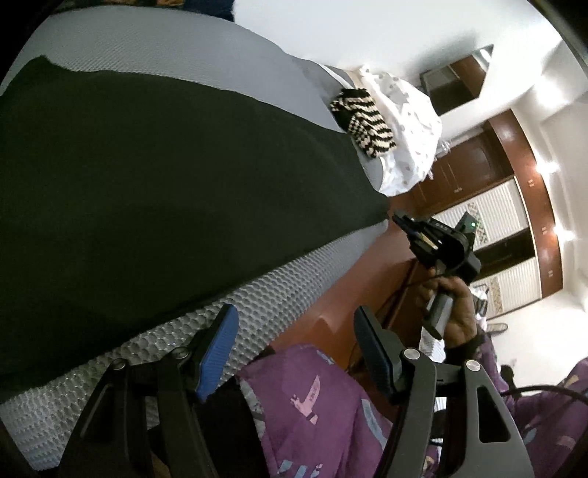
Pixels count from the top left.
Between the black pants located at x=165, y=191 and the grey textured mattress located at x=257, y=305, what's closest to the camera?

the black pants

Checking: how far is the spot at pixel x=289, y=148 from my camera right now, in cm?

approximately 24.9 centimeters

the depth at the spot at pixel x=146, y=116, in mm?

approximately 125 millimeters

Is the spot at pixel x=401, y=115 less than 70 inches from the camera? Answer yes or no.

yes

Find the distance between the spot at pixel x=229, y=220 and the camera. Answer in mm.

approximately 152 millimeters

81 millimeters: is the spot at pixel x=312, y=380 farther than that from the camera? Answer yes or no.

yes

